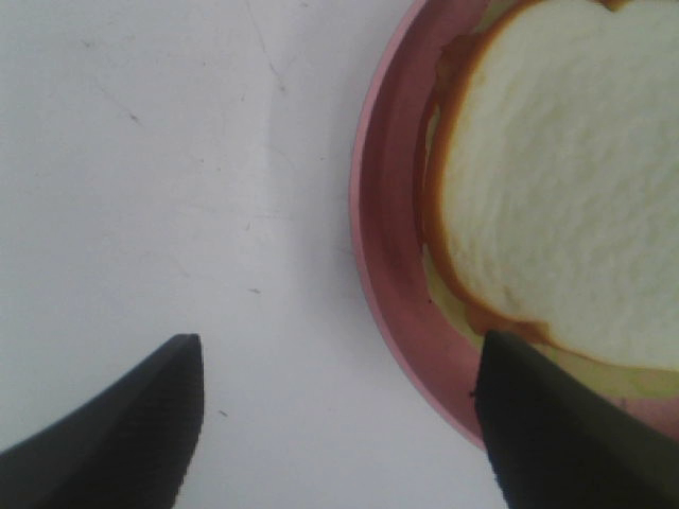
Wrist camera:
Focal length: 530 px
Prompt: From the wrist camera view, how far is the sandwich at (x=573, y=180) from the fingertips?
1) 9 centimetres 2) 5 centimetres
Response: 1

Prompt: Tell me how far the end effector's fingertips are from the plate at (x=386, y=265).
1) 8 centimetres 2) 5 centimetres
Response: 1

